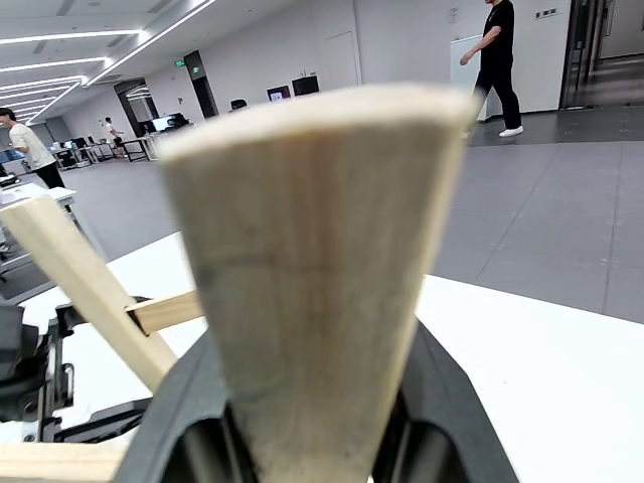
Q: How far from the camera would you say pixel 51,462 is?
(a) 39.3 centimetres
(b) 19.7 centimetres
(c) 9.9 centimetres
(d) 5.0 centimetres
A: c
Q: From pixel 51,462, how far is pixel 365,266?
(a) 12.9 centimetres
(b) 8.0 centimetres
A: a
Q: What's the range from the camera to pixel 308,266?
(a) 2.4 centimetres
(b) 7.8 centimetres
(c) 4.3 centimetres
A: c
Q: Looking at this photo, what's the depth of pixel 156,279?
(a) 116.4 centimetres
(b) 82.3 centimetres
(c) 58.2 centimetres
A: c
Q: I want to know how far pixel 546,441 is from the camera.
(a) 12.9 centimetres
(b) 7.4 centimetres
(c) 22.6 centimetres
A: c
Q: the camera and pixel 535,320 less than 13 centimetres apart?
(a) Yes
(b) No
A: b
